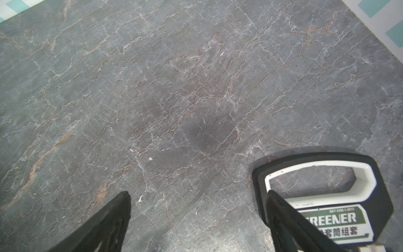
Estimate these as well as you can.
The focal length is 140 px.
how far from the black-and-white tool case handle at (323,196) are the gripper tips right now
151 millimeters.
